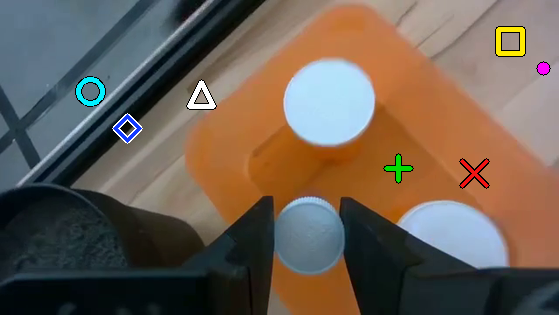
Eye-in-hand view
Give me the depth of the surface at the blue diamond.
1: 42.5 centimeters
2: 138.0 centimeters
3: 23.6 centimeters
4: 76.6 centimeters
3: 23.6 centimeters
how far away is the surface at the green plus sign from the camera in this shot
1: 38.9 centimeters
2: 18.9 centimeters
2: 18.9 centimeters
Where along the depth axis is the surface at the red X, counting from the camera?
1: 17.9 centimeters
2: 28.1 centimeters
1: 17.9 centimeters
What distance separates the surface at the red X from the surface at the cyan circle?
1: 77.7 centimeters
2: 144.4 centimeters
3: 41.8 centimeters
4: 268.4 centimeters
2: 144.4 centimeters
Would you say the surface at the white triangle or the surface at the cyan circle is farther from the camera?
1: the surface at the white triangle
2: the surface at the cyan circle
2: the surface at the cyan circle
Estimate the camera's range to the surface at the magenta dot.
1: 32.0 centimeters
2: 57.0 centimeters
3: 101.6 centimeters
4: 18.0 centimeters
4: 18.0 centimeters
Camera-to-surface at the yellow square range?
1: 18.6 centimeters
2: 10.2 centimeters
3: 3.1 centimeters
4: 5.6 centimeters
1: 18.6 centimeters
